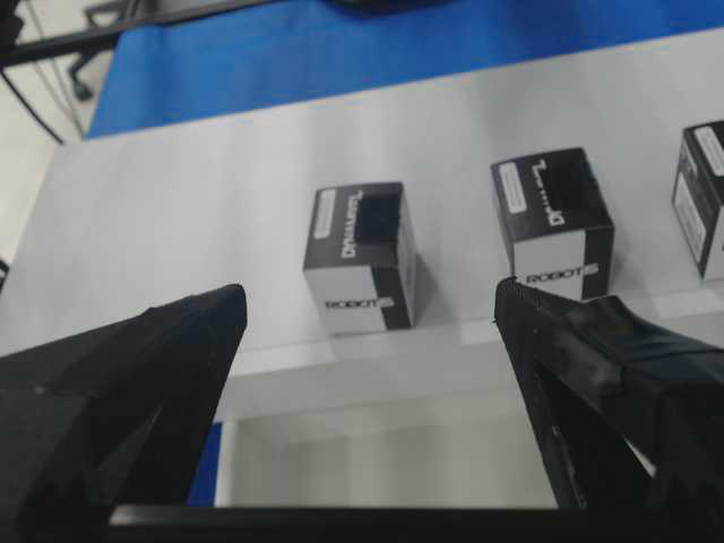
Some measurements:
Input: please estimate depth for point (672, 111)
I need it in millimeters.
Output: About 464 mm.
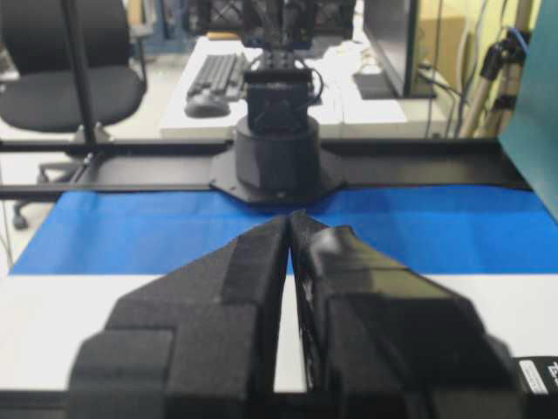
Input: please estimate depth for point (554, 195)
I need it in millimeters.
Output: About 727 mm.
